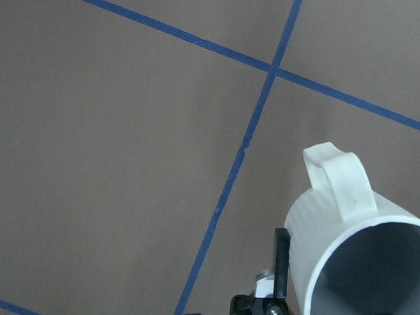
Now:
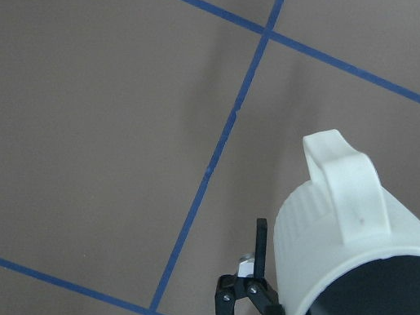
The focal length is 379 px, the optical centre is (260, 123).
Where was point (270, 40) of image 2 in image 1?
[277, 77]
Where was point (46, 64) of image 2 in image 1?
[56, 107]
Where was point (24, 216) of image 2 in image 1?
[32, 260]
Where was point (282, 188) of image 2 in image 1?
hidden
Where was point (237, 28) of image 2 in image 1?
[243, 66]
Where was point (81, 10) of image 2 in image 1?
[90, 54]
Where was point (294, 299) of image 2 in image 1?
moved
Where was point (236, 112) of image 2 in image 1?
[244, 150]
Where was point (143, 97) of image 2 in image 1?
[150, 137]
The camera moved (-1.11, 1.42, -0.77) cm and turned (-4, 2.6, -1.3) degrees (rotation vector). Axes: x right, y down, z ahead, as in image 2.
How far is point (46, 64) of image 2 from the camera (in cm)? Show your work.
Match in image 1: (56, 107)
Lens distortion: small
Corrected for the turn = (56, 107) rotated by (4, -2.6, 1.3) degrees = (33, 75)
Shift in x = 33 - 46 = -13 px
Pixels from centre = 33 - 260 = -227 px
Depth = (focal length * move right - pixels from centre * move ahead) / shift = (379 * (-1.11) - (-227) * (-0.77)) / (-13) = (-420.69 - 174.79) / (-13) = -595.48 / (-13) = 45.8 cm
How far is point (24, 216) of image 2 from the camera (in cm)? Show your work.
Match in image 1: (32, 260)
Lens distortion: small
Corrected for the turn = (32, 260) rotated by (4, -2.6, 1.3) degrees = (11, 229)
Shift in x = 11 - 24 = -13 px
Pixels from centre = 11 - 260 = -249 px
Depth = (focal length * move right - pixels from centre * move ahead) / shift = (379 * (-1.11) - (-249) * (-0.77)) / (-13) = (-420.69 - 191.73) / (-13) = -612.42 / (-13) = 47.1 cm
